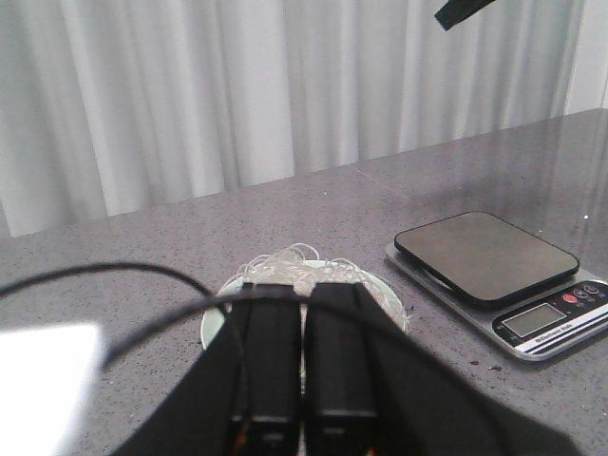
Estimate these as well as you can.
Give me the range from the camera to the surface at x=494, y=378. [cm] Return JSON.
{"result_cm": 37}
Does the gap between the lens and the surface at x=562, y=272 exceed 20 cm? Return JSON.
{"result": true}
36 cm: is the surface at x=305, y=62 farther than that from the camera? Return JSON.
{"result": true}
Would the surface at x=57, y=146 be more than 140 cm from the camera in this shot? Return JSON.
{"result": false}
